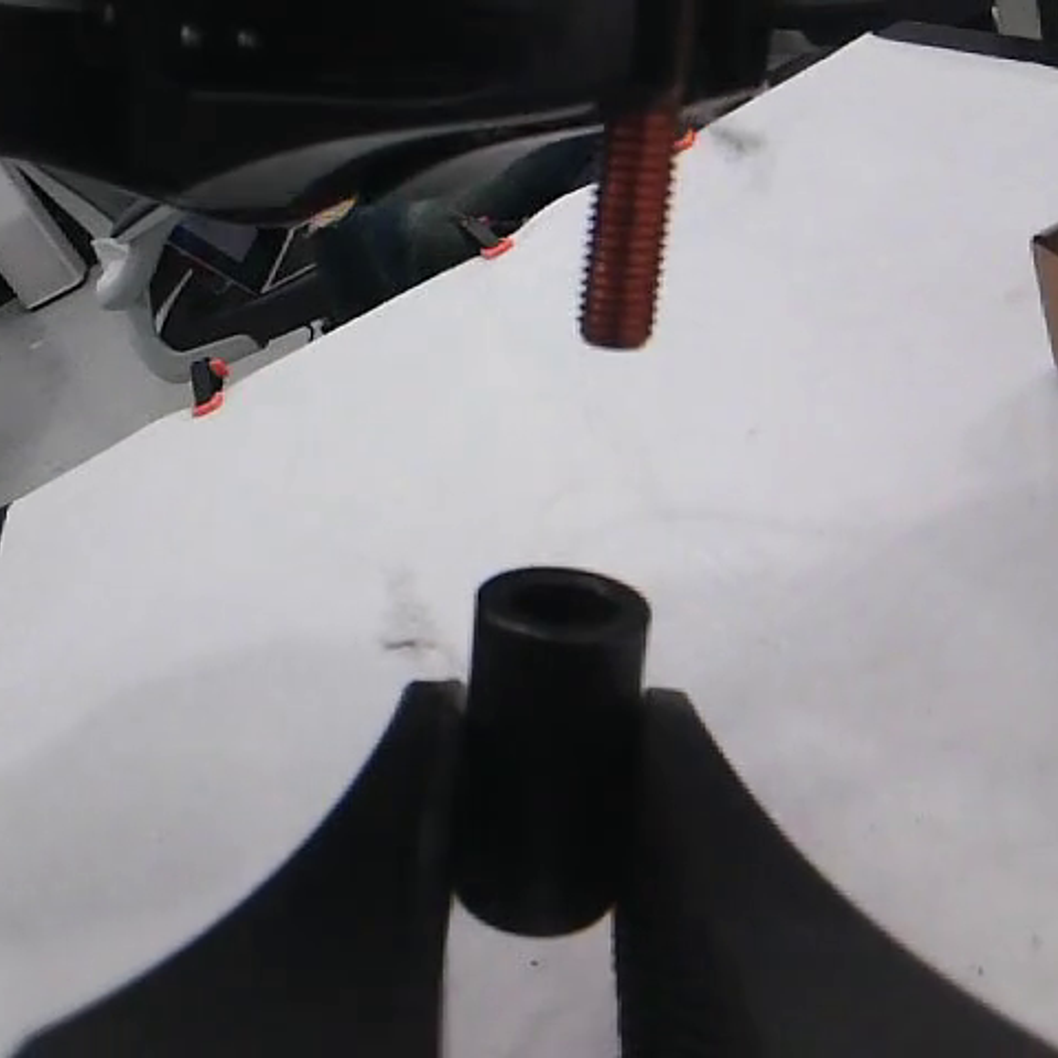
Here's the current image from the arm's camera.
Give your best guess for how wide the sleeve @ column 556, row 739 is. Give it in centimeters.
It's about 1.7 cm across.

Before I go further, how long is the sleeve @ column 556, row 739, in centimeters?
It's about 3.6 cm long.

